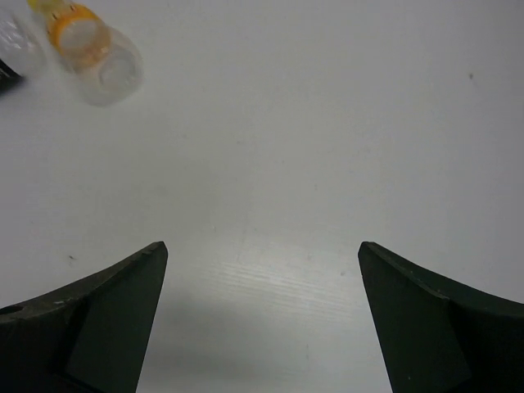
the bottle at 104,60 L/R of the jaws - Left
the bottle at 104,60 offset from fingertips along pointing direction - 28.6 centimeters
